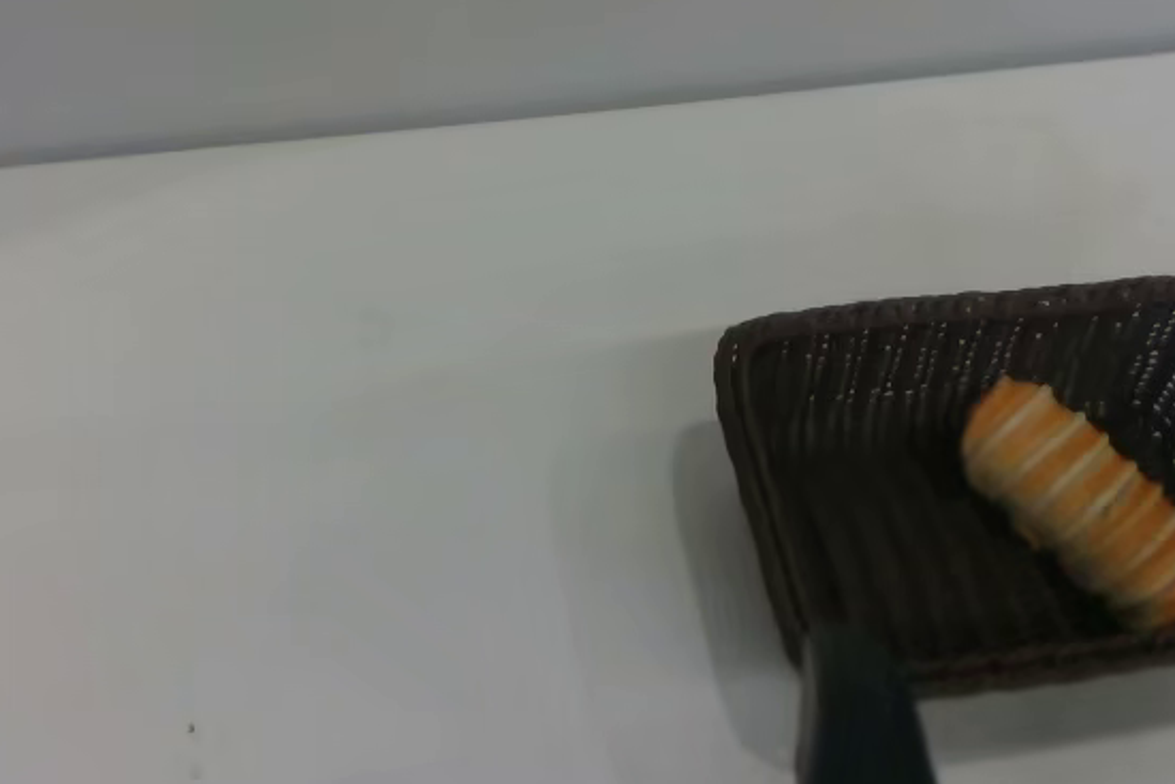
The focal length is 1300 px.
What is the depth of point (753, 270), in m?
0.785
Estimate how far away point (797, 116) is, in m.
0.861
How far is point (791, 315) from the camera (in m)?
0.646
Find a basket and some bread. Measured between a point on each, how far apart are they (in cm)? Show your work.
Basket: at (744, 468), depth ≈ 58.7 cm
Bread: at (1090, 507), depth ≈ 64.1 cm
Offset across the image ≈ 17.4 cm
Depth offset = 64.1 − 58.7 = 5.4 cm
Straight-line distance = √(offset across the image² + depth offset²) = √(17.4² + 5.4²) = 18.2 cm
